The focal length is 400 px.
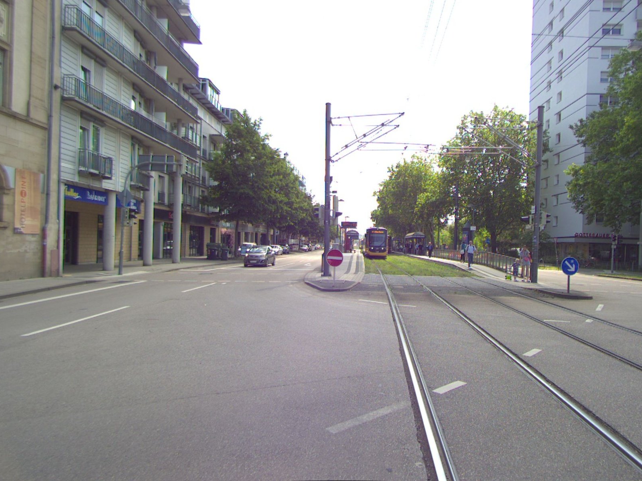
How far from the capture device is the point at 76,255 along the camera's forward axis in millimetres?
23853

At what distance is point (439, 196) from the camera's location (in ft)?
194

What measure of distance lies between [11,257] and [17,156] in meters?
3.48

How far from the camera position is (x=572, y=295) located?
1241cm

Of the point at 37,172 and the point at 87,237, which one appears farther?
the point at 87,237

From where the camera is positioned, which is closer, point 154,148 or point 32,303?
point 32,303

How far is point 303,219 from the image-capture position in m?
68.4

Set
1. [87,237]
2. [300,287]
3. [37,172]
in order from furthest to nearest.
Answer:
[87,237] > [37,172] > [300,287]

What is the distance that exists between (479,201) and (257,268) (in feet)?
133

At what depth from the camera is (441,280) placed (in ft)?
55.3

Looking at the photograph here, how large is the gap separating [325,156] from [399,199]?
177 ft

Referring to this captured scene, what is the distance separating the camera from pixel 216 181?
3891cm

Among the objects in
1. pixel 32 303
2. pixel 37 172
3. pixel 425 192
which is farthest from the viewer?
pixel 425 192

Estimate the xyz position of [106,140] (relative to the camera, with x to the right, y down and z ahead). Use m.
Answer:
(-10.52, -4.77, 20.12)

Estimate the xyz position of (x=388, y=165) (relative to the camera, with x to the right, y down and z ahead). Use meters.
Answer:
(12.76, -13.59, 74.13)

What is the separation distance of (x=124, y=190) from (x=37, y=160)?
3934mm

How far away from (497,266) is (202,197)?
26.2m

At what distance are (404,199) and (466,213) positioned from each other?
77.0 feet

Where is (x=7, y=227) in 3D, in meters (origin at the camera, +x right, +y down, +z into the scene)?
(-10.88, -0.43, 14.35)

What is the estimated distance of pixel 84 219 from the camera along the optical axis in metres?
24.4

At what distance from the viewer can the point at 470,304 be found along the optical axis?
999 centimetres

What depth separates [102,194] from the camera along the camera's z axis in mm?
20351

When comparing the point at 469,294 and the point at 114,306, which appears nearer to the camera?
the point at 114,306
